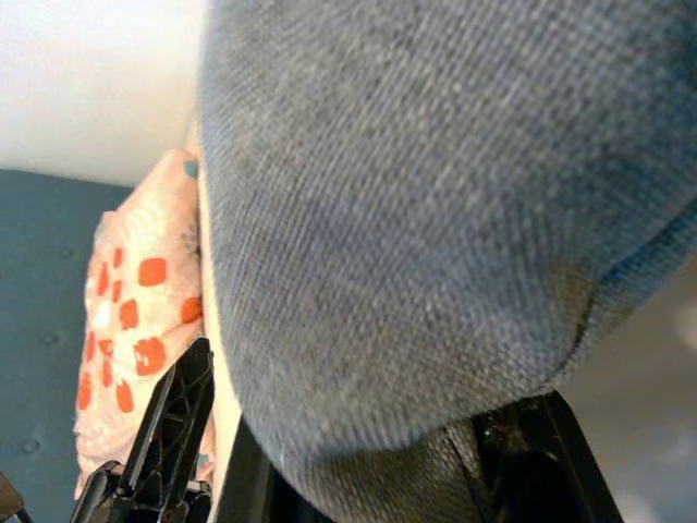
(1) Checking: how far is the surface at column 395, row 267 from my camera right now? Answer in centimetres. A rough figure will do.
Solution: Depth: 6 cm.
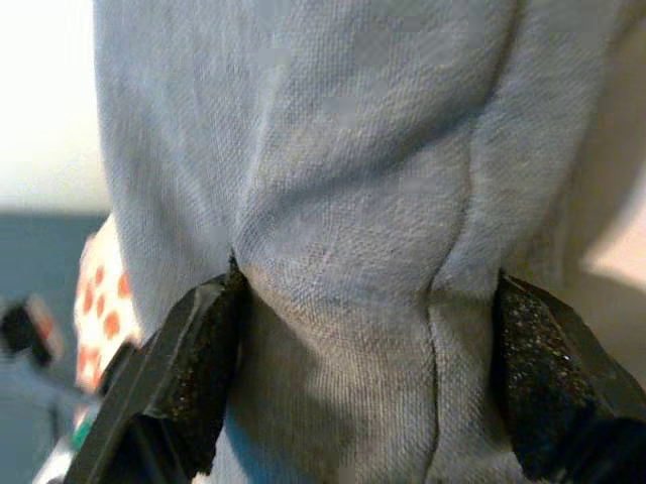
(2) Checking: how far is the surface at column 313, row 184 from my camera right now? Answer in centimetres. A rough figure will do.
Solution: Depth: 8 cm.
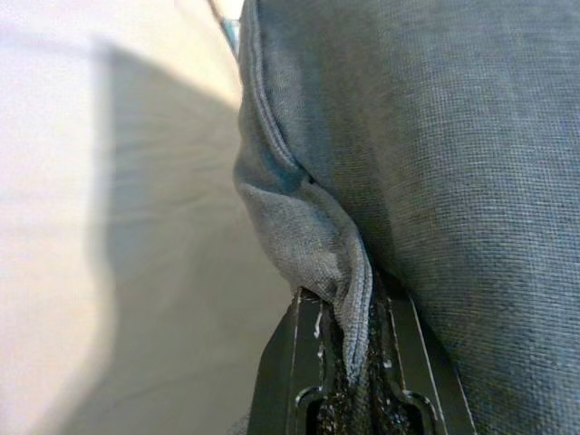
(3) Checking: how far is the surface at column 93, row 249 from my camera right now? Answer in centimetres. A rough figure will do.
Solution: Depth: 24 cm.
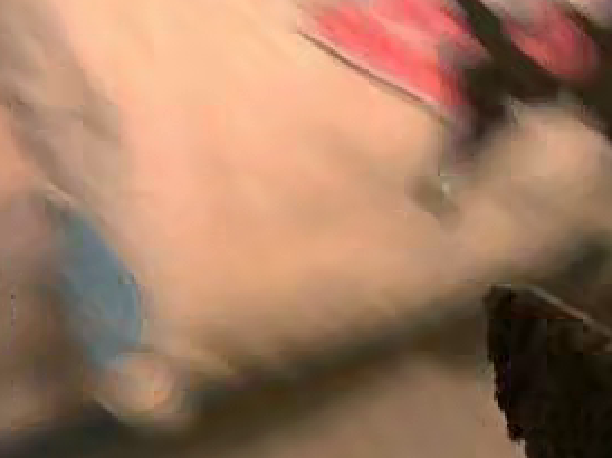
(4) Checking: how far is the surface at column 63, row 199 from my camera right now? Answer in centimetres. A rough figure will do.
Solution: Depth: 48 cm.
